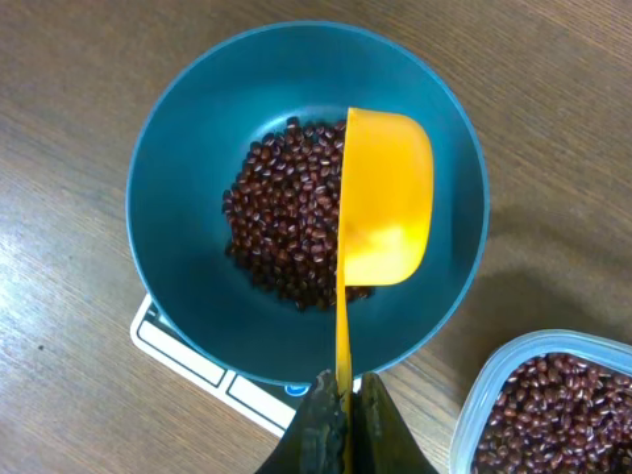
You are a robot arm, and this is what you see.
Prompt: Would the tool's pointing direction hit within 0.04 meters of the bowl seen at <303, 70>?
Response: no

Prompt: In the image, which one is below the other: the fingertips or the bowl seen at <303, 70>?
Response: the fingertips

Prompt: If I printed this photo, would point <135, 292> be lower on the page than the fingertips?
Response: no

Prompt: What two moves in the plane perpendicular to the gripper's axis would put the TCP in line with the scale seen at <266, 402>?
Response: left: 5.9 centimeters, then down: 14.6 centimeters

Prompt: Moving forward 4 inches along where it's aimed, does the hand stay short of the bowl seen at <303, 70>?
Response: yes

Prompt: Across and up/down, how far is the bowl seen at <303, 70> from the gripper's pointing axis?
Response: left: 2.8 centimeters, then up: 5.7 centimeters

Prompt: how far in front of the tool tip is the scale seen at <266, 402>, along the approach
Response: 13.9 centimeters

